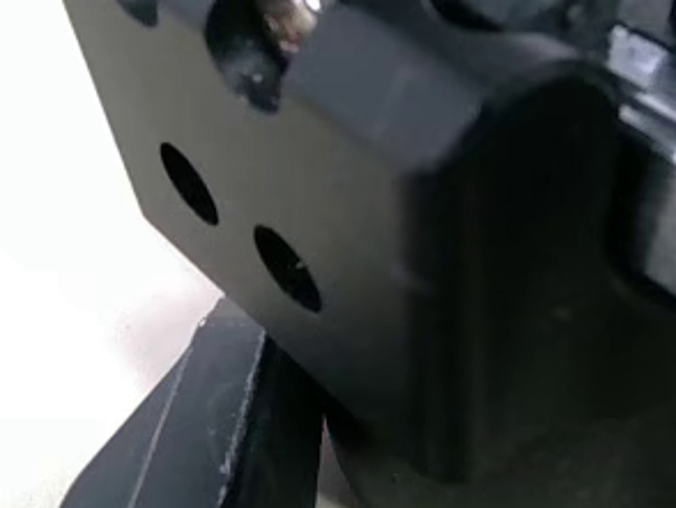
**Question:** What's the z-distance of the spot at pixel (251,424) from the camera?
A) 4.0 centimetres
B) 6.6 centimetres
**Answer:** B

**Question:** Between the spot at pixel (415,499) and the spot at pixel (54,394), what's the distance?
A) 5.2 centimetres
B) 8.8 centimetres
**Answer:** A

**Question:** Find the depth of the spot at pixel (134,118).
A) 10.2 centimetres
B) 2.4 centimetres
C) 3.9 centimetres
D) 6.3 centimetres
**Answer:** D

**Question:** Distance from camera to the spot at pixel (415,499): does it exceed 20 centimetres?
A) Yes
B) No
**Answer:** B

